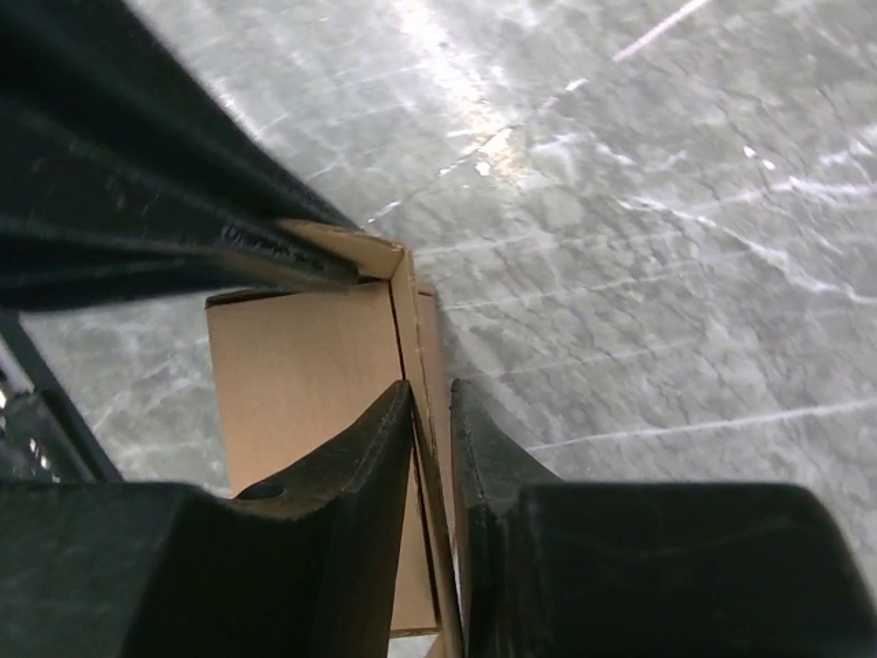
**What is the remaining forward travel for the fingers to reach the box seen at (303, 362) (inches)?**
0.6

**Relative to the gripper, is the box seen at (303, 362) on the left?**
Yes.

